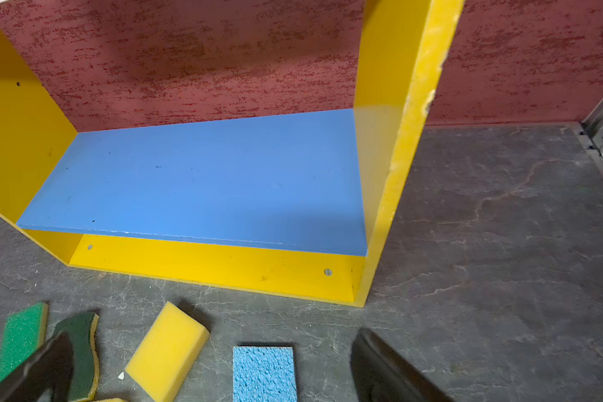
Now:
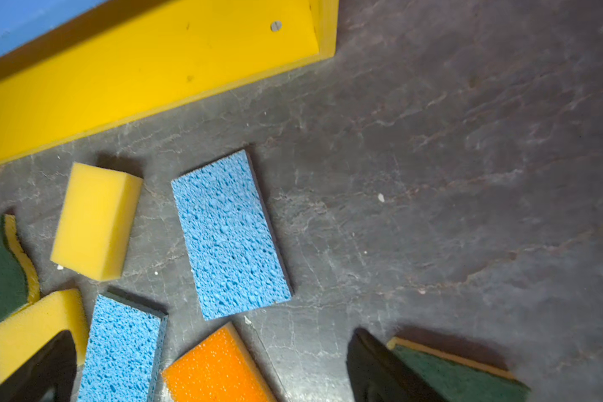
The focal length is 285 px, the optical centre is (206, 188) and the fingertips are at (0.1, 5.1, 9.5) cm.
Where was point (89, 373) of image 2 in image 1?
out of view
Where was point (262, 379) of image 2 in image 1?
out of view
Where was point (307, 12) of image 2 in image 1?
[349, 273]
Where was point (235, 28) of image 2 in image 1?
[301, 260]
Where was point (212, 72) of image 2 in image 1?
[280, 281]
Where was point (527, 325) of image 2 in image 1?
out of view
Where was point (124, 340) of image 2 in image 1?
out of view
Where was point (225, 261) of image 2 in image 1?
out of view
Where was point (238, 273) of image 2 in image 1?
out of view
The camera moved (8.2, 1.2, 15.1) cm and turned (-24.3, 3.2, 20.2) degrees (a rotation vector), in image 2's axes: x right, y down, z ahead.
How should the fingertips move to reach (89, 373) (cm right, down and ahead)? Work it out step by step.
Same point in image 1: out of view, so can't triangulate
Depth by eye: about 27.5 cm
Right of the camera: about -11.4 cm
Down from the camera: about 16.7 cm
Offset = (right, down, depth) - fingertips = (-11.4, 16.7, 27.5) - (0.1, 5.1, 9.5) = (-11.5, 11.6, 18.0) cm
Would closing now pinch that exact spot? no
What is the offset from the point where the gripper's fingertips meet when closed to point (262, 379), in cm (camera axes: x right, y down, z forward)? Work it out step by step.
Same point in image 1: out of view, so can't triangulate
Depth by eye: about 22.0 cm
Right of the camera: about 4.3 cm
Down from the camera: about 13.8 cm
Offset = (right, down, depth) - fingertips = (4.3, 13.8, 22.0) - (0.1, 5.1, 9.5) = (4.2, 8.7, 12.5) cm
Would closing now pinch that exact spot? no
